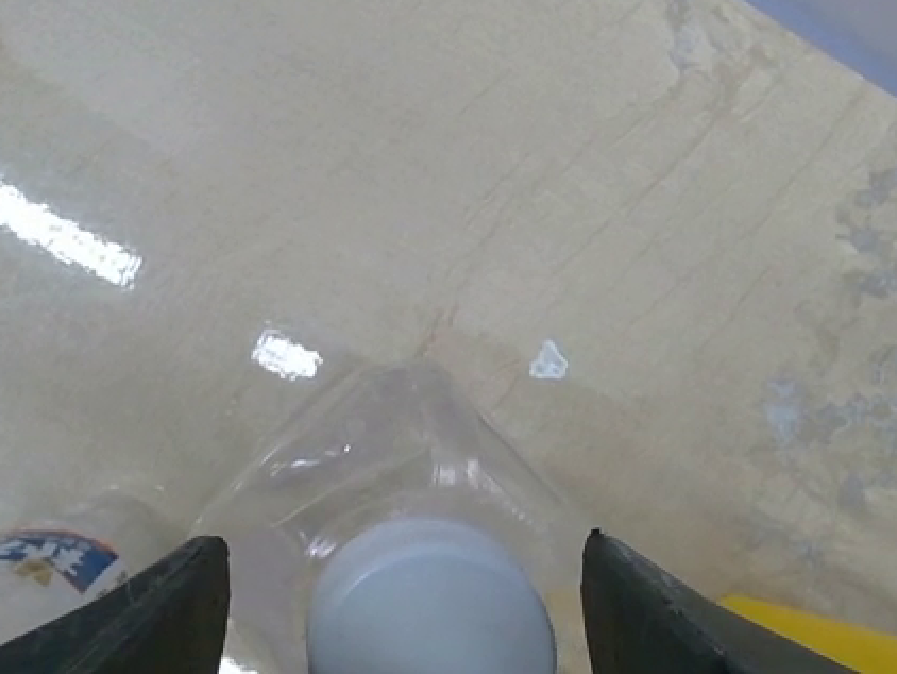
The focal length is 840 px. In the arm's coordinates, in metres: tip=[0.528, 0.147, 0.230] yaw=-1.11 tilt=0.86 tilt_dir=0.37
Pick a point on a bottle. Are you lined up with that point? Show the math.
Bottle: pixel (400, 543)
Where the gripper would land if lowered vertically: (402, 549)
Gap right in the picture ~ -0.002 m
Gap up in the picture ~ 0.003 m
Picture right, in the arm's axes = (cos(yaw), sin(yaw)) = (cos(-1.11), sin(-1.11)) = (0.445, -0.896)
Picture up, in the arm's axes = (-sin(yaw), cos(yaw)) = (0.896, 0.445)
Move = gap right * picture right + gap up * picture up = -0.002 * (0.445, -0.896) + 0.003 * (0.896, 0.445) = (0.002, 0.003) m
New position = tip + move = (0.528, 0.147) + (0.002, 0.003) = (0.530, 0.150) m
Length of the move = sqrt(0.002**2 + 0.003**2) = 0.004 m
Lined up (within 0.02 m)? 0.004 < 0.02, so yes
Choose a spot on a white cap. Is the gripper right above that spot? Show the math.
White cap: pixel (428, 621)
Where the gripper would land if lowered vertically: (402, 549)
Gap right in the picture ~ 0.002 m
Gap up in the picture ~ -0.009 m
Picture right, in the arm's axes = (cos(yaw), sin(yaw)) = (cos(-1.11), sin(-1.11)) = (0.445, -0.896)
Picture up, in the arm's axes = (-sin(yaw), cos(yaw)) = (0.896, 0.445)
Move = gap right * picture right + gap up * picture up = 0.002 * (0.445, -0.896) + (-0.009) * (0.896, 0.445) = (-0.007, -0.006) m
New position = tip + move = (0.528, 0.147) + (-0.007, -0.006) = (0.521, 0.141) m
Length of the move = sqrt((-0.007)**2 + (-0.006)**2) = 0.009 m
Lined up (within 0.02 m)? 0.009 < 0.02, so yes
